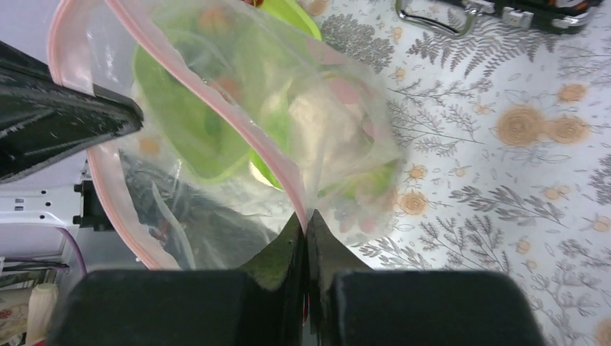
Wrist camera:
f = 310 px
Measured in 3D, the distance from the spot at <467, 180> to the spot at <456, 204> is 3.0 cm.
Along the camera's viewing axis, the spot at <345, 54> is 44.8 cm out.
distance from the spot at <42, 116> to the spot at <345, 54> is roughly 38.1 cm
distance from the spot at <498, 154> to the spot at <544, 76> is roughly 9.4 cm
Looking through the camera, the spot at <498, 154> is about 34.5 cm away.
